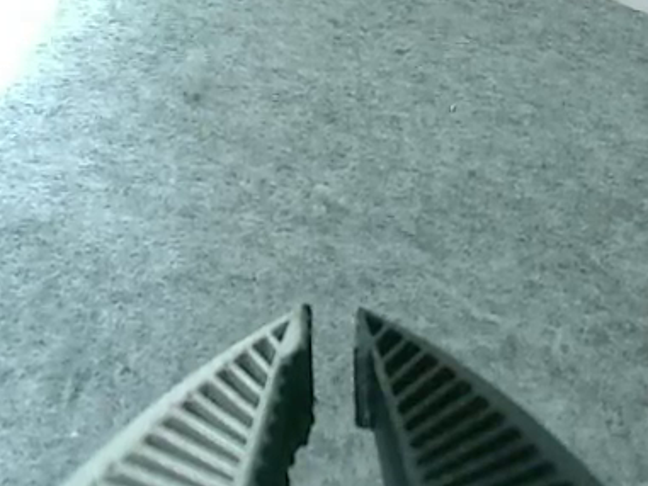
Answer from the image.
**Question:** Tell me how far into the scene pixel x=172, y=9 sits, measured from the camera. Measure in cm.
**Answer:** 32.8 cm

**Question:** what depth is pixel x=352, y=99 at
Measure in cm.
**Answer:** 30.2 cm

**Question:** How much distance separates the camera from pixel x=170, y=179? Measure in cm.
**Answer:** 26.5 cm

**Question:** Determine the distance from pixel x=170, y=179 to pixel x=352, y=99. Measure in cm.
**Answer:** 8.1 cm

